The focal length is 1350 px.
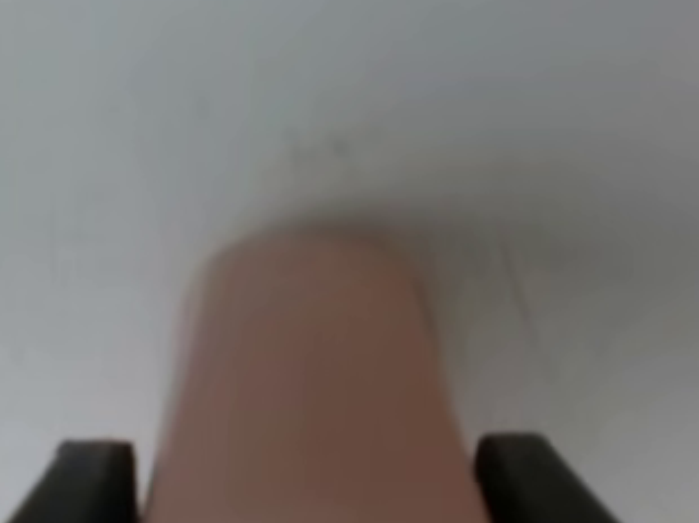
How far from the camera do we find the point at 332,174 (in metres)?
0.170

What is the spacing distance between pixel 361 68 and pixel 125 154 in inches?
1.25

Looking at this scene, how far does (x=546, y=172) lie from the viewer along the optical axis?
0.170 m

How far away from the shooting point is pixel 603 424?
0.588ft

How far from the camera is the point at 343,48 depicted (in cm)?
16.7

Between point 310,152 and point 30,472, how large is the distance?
0.186 ft

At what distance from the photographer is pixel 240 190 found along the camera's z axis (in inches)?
6.73

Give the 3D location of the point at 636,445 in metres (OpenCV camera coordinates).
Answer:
(0.037, 0.023, 0.180)

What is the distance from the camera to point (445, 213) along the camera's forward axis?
17.2 cm

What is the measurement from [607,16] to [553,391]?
4.8 centimetres

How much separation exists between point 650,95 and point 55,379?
84mm

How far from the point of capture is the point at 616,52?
0.546 ft

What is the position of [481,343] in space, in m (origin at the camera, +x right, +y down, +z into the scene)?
(0.017, 0.010, 0.176)

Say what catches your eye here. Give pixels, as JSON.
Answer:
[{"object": "bottle", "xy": [307, 429]}]

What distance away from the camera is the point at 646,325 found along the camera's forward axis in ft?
0.576
